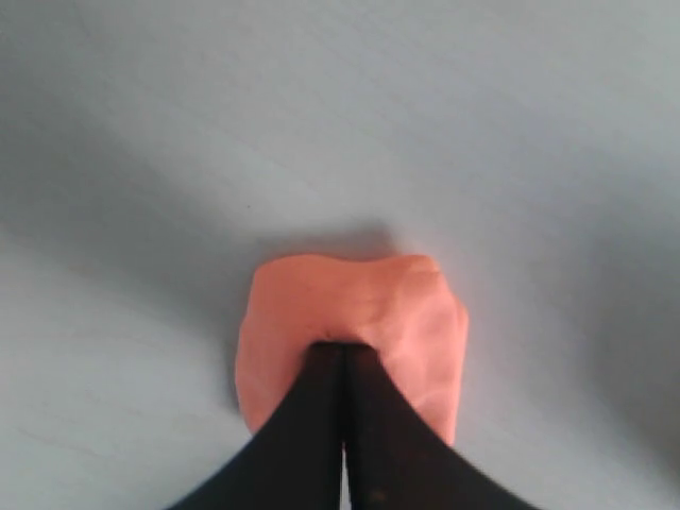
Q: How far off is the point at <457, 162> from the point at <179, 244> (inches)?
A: 2.6 inches
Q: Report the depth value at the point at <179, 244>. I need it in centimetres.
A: 12.2 centimetres
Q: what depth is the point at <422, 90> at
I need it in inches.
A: 4.2 inches
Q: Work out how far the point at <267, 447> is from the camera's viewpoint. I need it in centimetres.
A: 7.5 centimetres
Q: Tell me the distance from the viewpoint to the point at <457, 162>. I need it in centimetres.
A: 11.1 centimetres
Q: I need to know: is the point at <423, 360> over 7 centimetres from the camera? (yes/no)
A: yes
